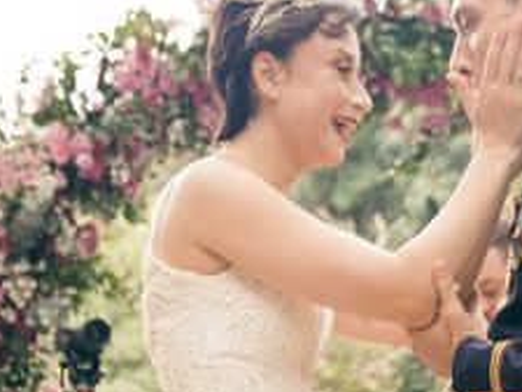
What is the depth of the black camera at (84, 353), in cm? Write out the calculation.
Edges: (90, 318), (90, 389)
Physical size ≈ 22.8 cm
Apparent size = 389 - 318 = 71 px
Focal length ≈ 1680 px
Depth = focal length · physical size / apparent size = 1680 · 22.8 / 71 = 539.5 cm
